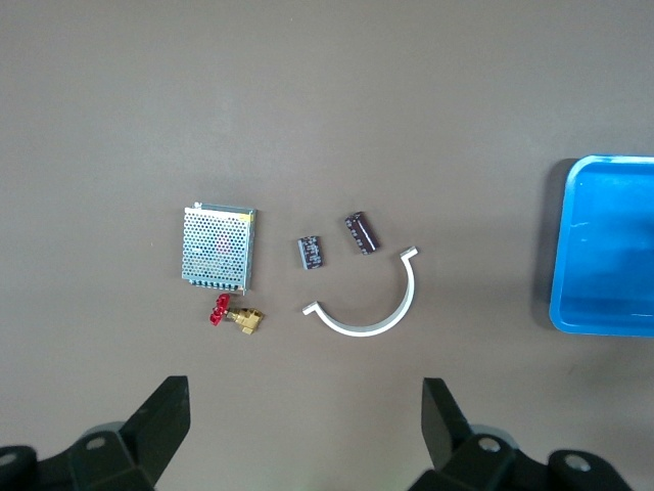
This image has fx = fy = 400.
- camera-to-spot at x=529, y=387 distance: 0.644m
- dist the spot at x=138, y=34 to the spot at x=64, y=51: 0.117m
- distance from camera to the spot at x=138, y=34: 0.581m
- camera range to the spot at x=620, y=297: 0.613m
